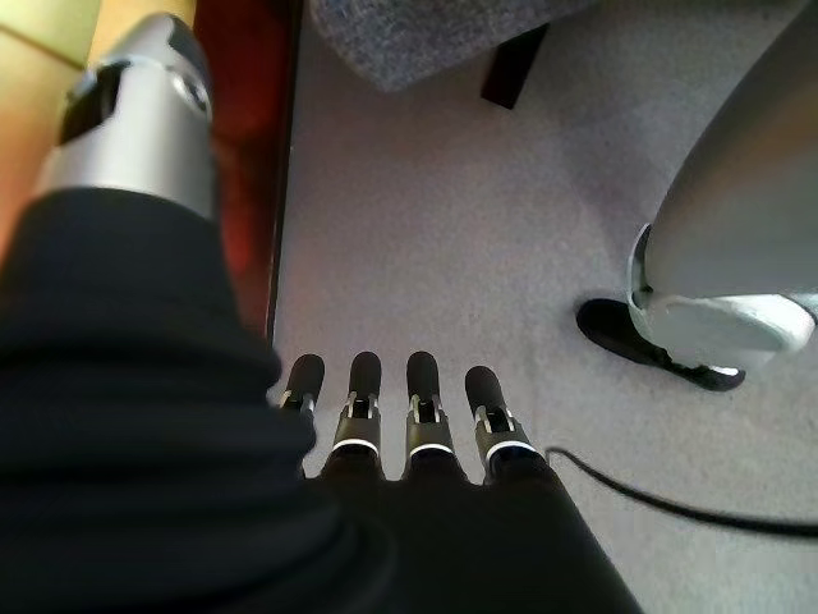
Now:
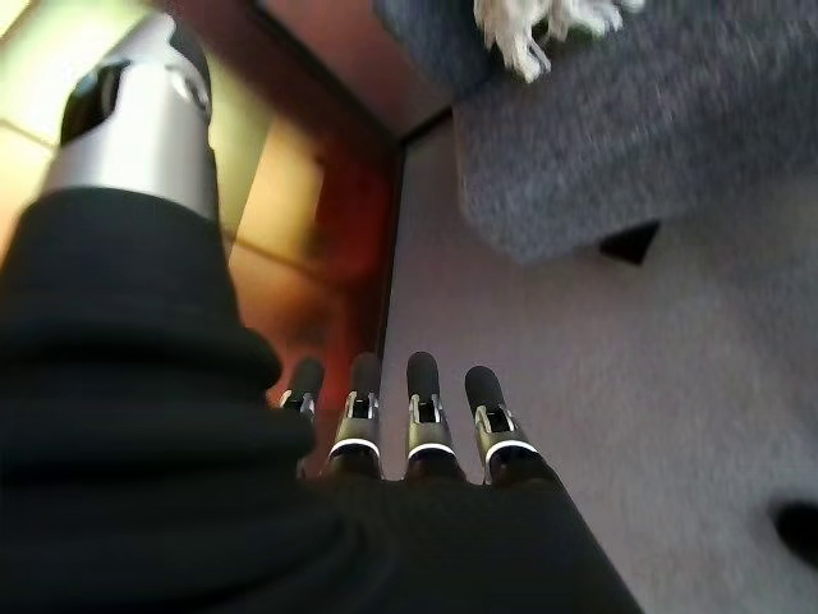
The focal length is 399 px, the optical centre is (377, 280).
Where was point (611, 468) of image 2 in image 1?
[466, 291]
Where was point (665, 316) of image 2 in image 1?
[525, 158]
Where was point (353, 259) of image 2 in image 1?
[243, 110]
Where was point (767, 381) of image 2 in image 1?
[591, 208]
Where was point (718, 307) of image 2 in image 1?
[568, 146]
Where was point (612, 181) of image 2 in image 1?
out of view
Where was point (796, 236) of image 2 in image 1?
[642, 72]
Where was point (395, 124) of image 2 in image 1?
out of view
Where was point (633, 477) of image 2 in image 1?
[481, 295]
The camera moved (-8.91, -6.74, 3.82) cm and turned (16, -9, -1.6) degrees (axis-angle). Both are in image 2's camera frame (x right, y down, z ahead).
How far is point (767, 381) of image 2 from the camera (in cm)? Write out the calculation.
Same point in image 1: (591, 208)
Lens distortion: too large to triangulate
Depth ≈ 56.6 cm
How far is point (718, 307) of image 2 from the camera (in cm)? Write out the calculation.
Same point in image 1: (568, 146)
Lens distortion: too large to triangulate
Depth ≈ 63.6 cm
